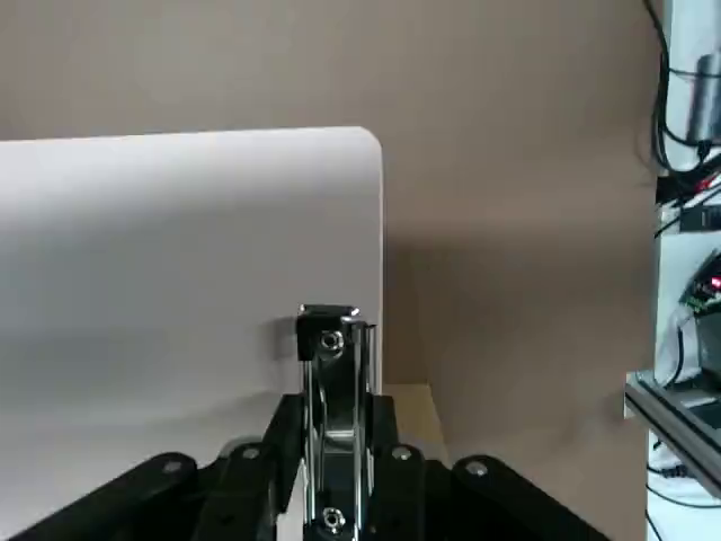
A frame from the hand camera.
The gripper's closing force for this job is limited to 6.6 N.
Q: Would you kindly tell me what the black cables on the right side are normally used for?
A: Carrying power or data
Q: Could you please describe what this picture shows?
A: A black gripper with a shiny metal piece between its fingers is in front of a large pale panel with a rounded corner, with a brownish surface behind it and cables and electronics along the right side.
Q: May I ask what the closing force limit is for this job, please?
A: 6.6 N
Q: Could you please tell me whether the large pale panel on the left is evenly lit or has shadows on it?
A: It has soft shadows
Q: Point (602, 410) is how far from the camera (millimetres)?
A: about 646 mm
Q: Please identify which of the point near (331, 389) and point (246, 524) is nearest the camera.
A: point (246, 524)
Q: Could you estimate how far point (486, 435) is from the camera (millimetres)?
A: about 656 mm
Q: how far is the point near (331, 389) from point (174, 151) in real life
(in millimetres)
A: about 95 mm
